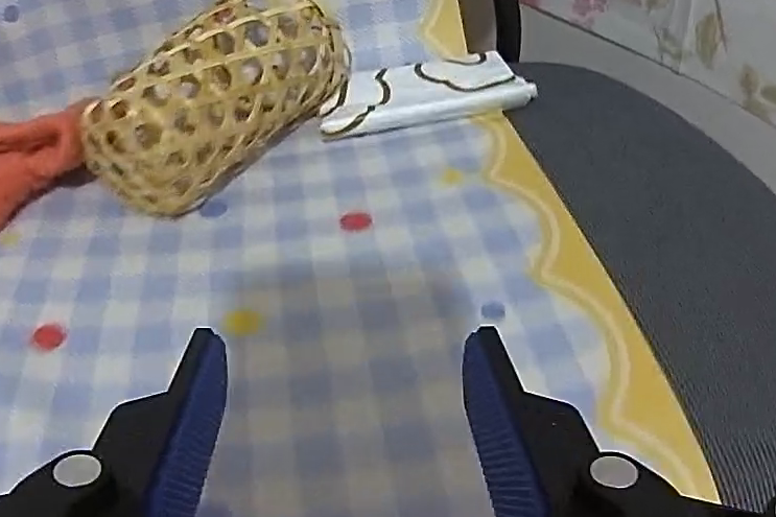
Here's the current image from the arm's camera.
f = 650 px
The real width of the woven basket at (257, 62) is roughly 7.4cm.
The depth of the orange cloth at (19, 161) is 30.3cm.
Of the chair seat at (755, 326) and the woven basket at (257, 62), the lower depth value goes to the chair seat.
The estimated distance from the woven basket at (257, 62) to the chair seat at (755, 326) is 26.1cm.
